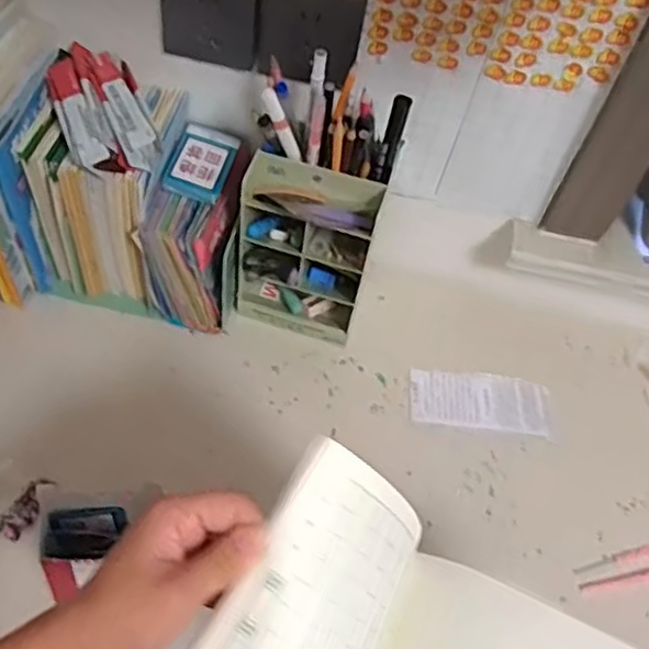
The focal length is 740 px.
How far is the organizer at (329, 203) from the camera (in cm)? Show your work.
Edges: (354, 71), (281, 327)
Actual span ≈ 25.2 cm
Span in pixels = √((354 - 281)² + (327 - 71)²) = 266 px
Distance = focal length · actual span / span in pixels = 740 · 25.2 / 266 = 70.1 cm
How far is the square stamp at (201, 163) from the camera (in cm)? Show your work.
Edges: (214, 129), (186, 197)
Actual span ≈ 7.1 cm
Span in pixels = √((214 - 186)² + (197 - 129)²) = 74 px
Distance = focal length · actual span / span in pixels = 740 · 7.1 / 74 = 71.0 cm
